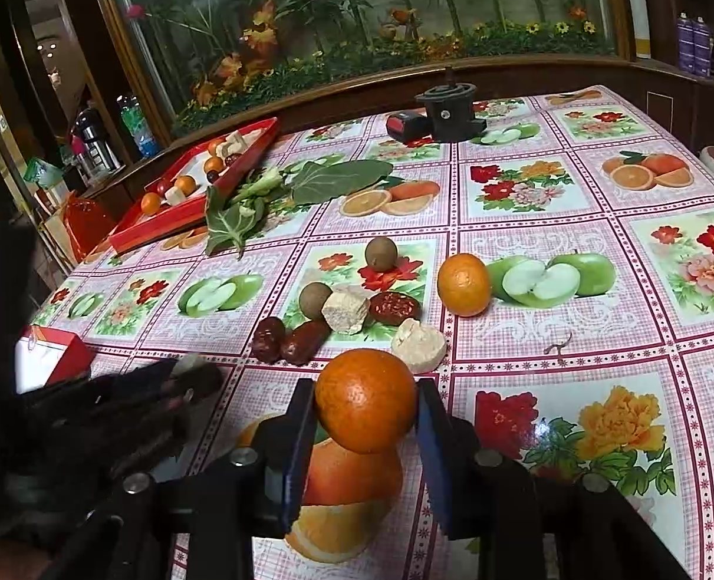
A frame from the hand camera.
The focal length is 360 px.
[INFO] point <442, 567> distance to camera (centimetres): 10
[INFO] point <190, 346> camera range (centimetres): 24
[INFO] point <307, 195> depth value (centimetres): 36
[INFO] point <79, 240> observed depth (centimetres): 119
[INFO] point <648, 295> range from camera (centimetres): 16
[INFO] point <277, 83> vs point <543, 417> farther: point <277, 83>
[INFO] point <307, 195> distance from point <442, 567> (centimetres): 34
